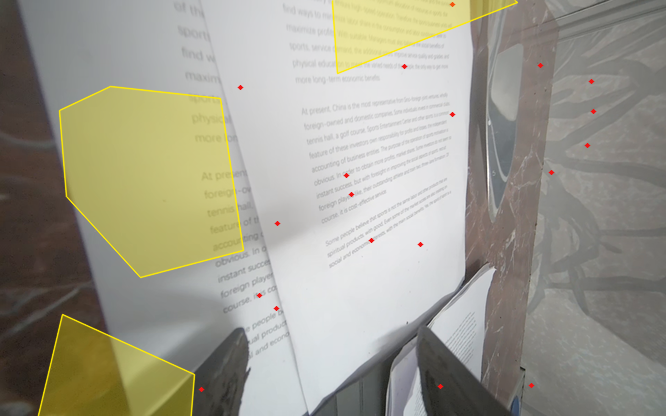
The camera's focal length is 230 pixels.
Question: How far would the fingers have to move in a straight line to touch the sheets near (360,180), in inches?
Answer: 3.1

